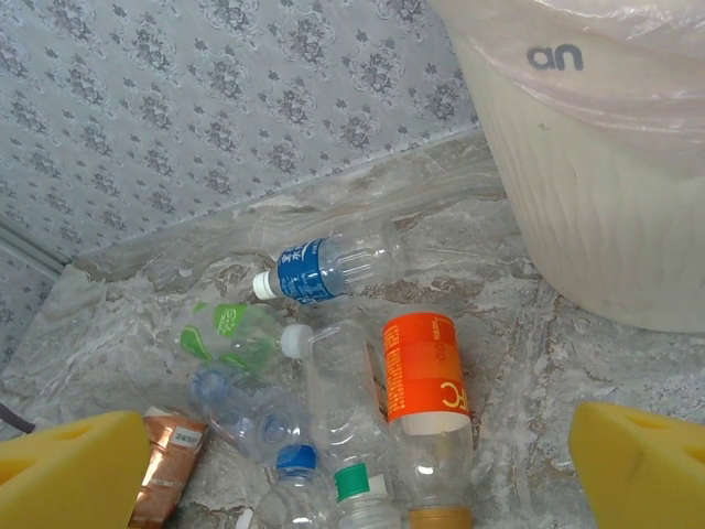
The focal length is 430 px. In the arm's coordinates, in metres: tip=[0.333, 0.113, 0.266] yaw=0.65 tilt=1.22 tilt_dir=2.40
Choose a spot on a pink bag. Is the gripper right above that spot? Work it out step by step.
Pink bag: at (617, 66)
Going straight down, the gripper lands: below the image
Gap right in the image: about 0.096 m
Gap up in the image: about 0.113 m
Image right, in the arm's axes = (cos(yaw), sin(yaw)) = (cos(0.65), sin(0.65)) = (0.796, 0.605)
Image up, in the arm's axes = (-sin(yaw), cos(yaw)) = (-0.605, 0.796)
Move = gap right * image right + gap up * image up = 0.096 * (0.796, 0.605) + 0.113 * (-0.605, 0.796) = (0.008, 0.148) m
New position = tip + move = (0.333, 0.113) + (0.008, 0.148) = (0.341, 0.261) m
Distance to move = sqrt(0.008^2 + 0.148^2) = 0.148 m
Lined up (within 0.02 m)? 0.148 >= 0.02, so no
